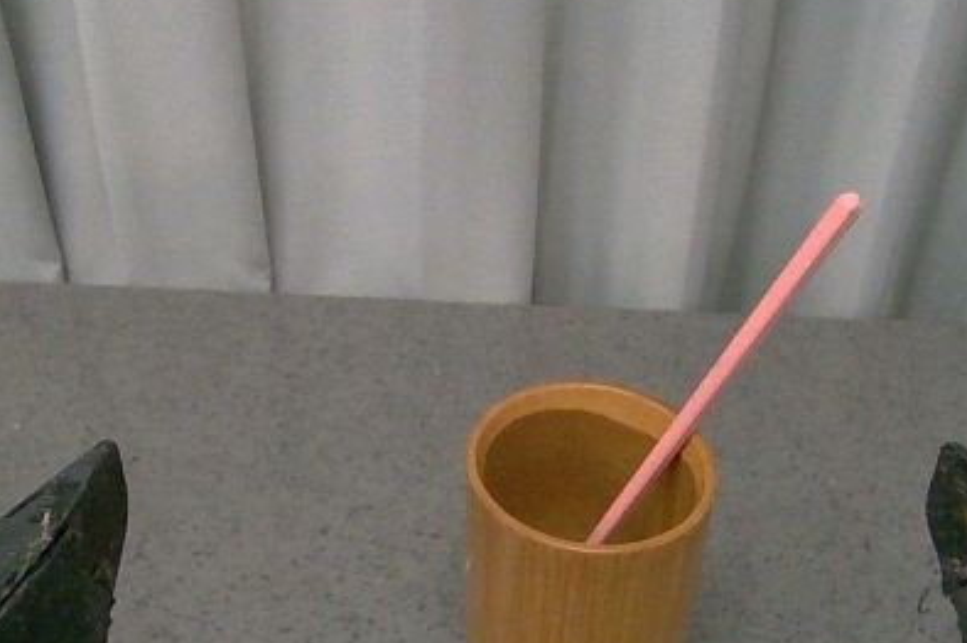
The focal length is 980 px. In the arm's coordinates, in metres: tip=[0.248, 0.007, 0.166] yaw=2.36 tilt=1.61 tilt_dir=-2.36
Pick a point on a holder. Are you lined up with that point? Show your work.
Holder: at (590, 612)
Spot straight below the gripper: below the picture
Error right in the picture ≈ 0.037 m
Error up in the picture ≈ 0.139 m
Picture right, in the arm's axes = (cos(yaw), sin(yaw)) = (cos(2.36), sin(2.36)) = (-0.710, 0.704)
Picture up, in the arm's axes = (-sin(yaw), cos(yaw)) = (-0.704, -0.710)
Move = error right * picture right + error up * picture up = 0.037 * (-0.710, 0.704) + 0.139 * (-0.704, -0.710) = (-0.124, -0.073) m
Goal = tip + move = (0.248, 0.007) + (-0.124, -0.073) = (0.124, -0.066) m
Length of the move = sqrt((-0.124)^2 + (-0.073)^2) = 0.144 m
Lined up (within 0.02 m)? 0.144 >= 0.02, so no
